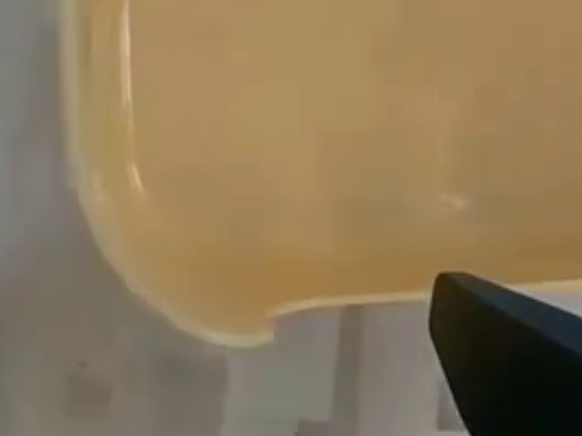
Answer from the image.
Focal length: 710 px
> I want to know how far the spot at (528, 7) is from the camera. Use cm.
Somewhere near 30.9 centimetres.
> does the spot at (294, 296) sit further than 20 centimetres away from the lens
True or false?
True
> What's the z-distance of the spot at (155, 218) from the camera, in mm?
Maybe 264 millimetres.
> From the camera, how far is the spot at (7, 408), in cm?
That's 24.8 centimetres.
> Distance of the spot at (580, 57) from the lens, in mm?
Somewhere near 316 millimetres.
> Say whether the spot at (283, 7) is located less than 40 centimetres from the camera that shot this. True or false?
True
